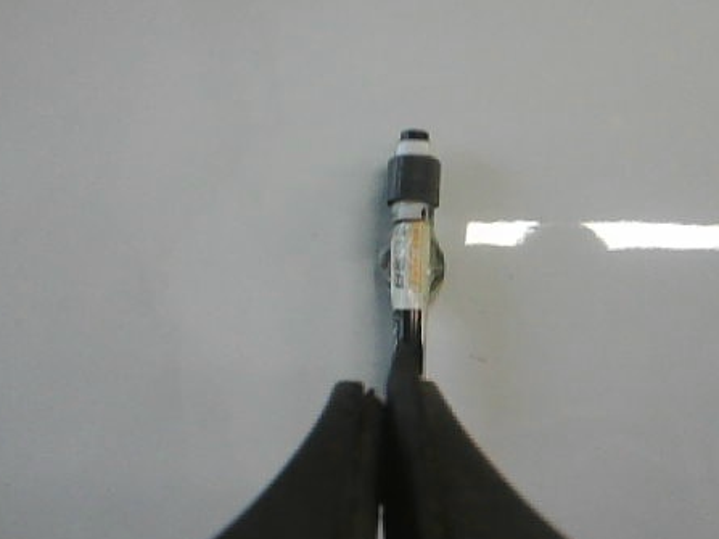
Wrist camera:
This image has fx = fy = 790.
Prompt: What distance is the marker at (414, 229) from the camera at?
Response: ~34.2 cm

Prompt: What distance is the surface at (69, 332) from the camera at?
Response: ~37.6 cm

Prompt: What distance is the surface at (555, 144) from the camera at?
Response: ~36.5 cm

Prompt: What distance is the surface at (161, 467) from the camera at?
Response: ~37.2 cm

